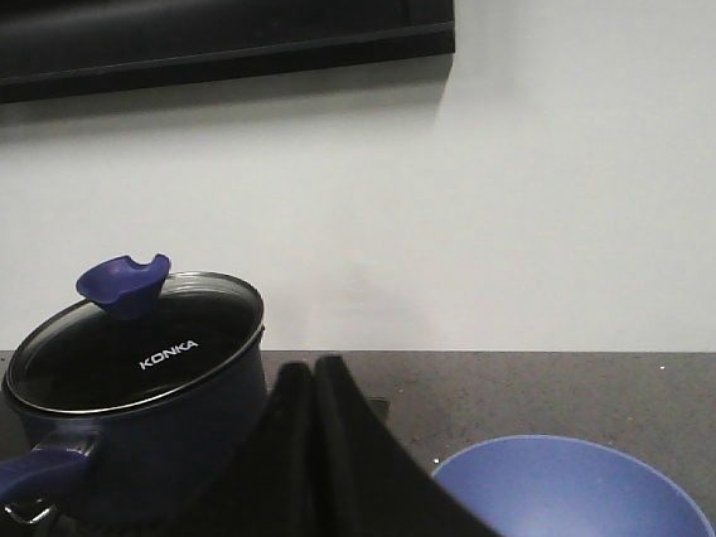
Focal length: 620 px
### In the real world, how wide is the blue knob located at 125,282?
Approximately 0.057 metres

### Compute the depth of the pot located at 149,431 in camera coordinates.
Approximately 0.356 metres

### From where this photo was taken, how far away is the blue bowl located at 579,497?
Approximately 0.387 metres

